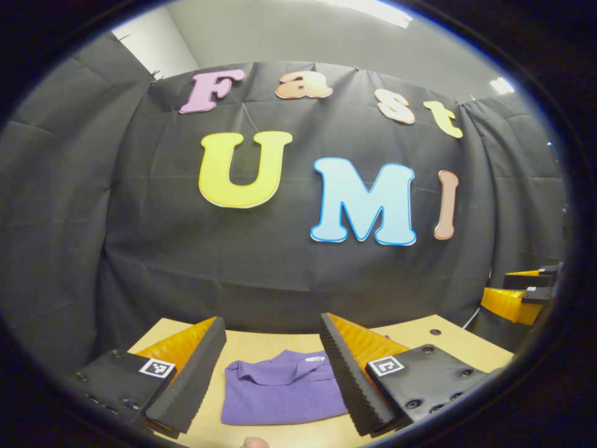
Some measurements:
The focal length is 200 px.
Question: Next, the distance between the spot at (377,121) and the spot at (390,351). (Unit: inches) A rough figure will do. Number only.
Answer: 37

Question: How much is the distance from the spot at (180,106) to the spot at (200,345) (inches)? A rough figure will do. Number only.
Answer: 46

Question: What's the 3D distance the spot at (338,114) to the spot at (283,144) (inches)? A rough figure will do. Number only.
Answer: 12

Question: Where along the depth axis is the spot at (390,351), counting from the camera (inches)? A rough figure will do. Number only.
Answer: 3

